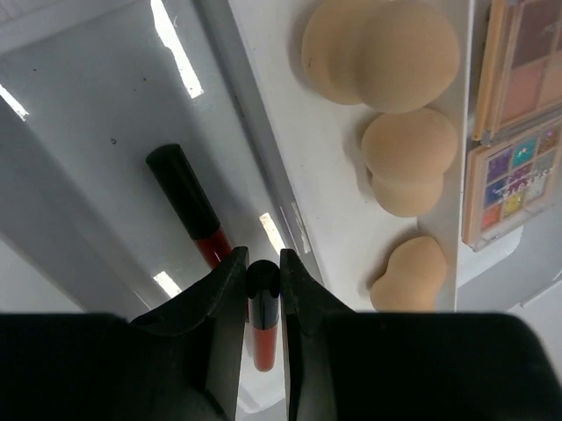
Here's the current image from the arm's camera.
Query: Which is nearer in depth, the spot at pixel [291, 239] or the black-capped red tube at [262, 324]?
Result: The black-capped red tube at [262, 324].
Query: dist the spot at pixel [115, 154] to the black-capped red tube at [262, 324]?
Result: ~9.1 cm.
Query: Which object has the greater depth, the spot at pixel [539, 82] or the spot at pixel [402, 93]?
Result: The spot at pixel [539, 82].
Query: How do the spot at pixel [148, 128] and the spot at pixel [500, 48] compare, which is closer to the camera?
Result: The spot at pixel [148, 128].
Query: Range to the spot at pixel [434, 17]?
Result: ~9.5 cm.
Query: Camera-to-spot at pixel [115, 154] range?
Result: ~12.2 cm.
